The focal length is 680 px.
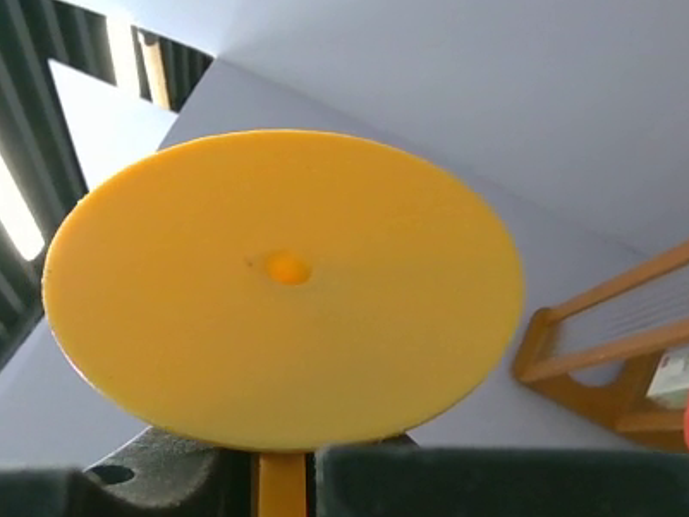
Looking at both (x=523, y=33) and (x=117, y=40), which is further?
(x=117, y=40)

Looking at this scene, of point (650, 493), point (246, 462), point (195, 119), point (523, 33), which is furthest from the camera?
point (195, 119)

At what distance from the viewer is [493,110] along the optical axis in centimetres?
86.1

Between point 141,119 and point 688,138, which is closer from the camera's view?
point 688,138

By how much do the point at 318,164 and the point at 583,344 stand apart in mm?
686

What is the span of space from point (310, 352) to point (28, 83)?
2.96 meters

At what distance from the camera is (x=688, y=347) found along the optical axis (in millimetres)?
722

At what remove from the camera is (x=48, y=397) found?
840 millimetres

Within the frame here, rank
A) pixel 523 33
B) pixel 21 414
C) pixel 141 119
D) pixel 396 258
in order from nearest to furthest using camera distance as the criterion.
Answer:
pixel 396 258
pixel 523 33
pixel 21 414
pixel 141 119

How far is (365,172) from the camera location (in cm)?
12.6

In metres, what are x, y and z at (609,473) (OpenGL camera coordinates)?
(0.013, -0.011, -0.034)

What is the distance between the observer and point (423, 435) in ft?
2.81

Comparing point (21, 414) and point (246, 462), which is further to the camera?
point (21, 414)

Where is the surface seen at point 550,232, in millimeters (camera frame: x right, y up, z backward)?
(294, 37, -976)

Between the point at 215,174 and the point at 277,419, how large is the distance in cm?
5.5

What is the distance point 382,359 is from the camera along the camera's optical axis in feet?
0.31

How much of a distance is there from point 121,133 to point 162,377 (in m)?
1.24

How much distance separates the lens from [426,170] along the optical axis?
0.13 metres

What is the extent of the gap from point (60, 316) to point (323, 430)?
0.135 feet

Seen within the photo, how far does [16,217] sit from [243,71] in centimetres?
238.7

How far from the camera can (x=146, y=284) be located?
0.334 ft

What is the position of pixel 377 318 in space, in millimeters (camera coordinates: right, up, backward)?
(5, -9, -101)

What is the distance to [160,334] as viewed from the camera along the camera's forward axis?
0.09 meters
